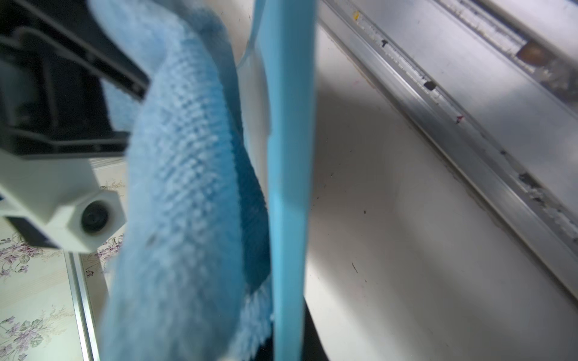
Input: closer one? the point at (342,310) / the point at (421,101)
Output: point at (421,101)
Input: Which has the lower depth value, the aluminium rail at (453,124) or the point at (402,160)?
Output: aluminium rail at (453,124)
